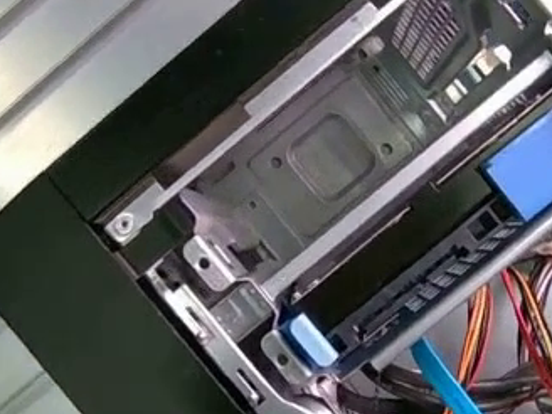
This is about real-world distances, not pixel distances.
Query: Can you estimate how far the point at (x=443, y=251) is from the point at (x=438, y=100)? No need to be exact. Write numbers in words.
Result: Six inches.
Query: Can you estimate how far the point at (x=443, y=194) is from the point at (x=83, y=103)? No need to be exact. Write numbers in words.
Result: Nine inches.
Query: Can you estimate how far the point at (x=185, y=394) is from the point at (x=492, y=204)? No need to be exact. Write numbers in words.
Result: Four inches.
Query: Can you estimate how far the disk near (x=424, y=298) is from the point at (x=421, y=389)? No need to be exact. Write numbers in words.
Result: Three inches.
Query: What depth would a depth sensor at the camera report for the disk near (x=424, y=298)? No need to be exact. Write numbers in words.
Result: Eight inches.
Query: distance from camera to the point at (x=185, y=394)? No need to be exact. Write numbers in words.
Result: Seven inches.
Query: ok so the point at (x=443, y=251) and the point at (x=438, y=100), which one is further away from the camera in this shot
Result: The point at (x=438, y=100).
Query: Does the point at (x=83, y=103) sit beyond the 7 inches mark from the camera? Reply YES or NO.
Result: YES.
